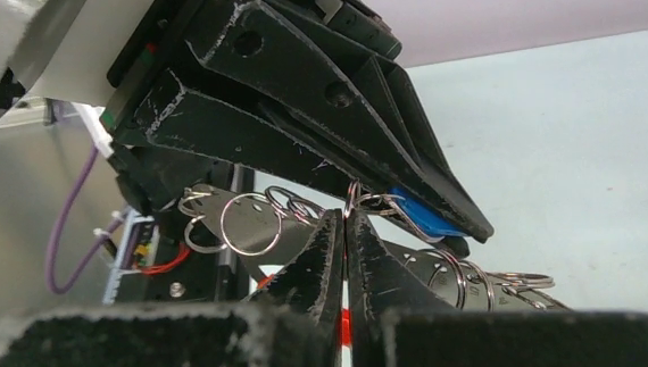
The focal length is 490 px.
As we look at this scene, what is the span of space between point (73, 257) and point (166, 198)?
0.187 meters

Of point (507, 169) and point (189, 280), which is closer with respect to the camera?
point (189, 280)

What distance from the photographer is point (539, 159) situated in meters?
0.545

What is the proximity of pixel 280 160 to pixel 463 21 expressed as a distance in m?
0.655

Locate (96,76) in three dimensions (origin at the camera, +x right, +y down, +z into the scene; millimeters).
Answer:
(-65, -31, 142)

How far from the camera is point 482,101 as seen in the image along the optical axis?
62.5 cm

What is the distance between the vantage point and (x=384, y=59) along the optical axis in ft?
0.615

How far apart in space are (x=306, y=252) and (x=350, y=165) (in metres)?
0.060

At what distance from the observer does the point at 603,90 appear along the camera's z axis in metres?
0.603

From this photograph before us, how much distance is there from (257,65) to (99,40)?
0.142 ft

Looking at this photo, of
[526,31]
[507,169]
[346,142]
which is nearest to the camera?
[346,142]

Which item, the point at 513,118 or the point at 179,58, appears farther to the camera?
the point at 513,118

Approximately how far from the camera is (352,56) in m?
0.173

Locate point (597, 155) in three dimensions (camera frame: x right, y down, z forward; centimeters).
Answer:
(30.9, -3.2, 53.4)

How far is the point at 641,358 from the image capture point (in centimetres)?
3.1

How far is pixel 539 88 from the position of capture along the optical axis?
625 mm

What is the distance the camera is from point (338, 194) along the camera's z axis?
0.171 meters

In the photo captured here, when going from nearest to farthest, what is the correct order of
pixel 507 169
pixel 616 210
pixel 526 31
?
1. pixel 616 210
2. pixel 507 169
3. pixel 526 31

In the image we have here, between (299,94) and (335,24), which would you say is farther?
(335,24)

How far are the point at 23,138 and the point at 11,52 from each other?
29.68 inches

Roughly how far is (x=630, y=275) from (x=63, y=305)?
55.7 cm

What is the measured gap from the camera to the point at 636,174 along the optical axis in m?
0.507

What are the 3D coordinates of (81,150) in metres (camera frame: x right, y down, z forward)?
(-0.336, -0.047, 0.693)
